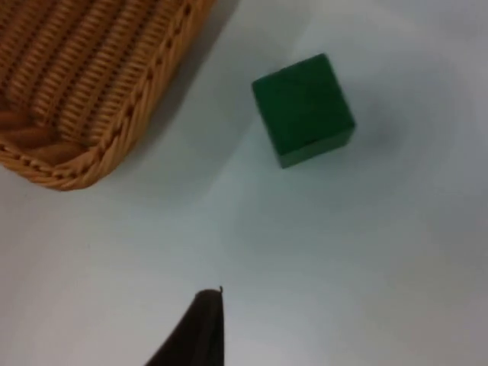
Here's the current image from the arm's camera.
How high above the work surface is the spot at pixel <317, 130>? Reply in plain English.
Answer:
The spot at pixel <317, 130> is 2 inches above the work surface.
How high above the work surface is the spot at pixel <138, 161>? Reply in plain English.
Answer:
Measured up from the work surface, the spot at pixel <138, 161> is at 0 inches.
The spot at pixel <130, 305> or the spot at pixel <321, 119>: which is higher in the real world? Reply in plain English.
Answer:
Of the spot at pixel <130, 305> and the spot at pixel <321, 119>, the spot at pixel <321, 119> is higher.
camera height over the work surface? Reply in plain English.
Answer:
The lens's height over the work surface is 12 inches.
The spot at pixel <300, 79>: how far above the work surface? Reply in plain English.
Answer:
The spot at pixel <300, 79> is 2 inches above the work surface.
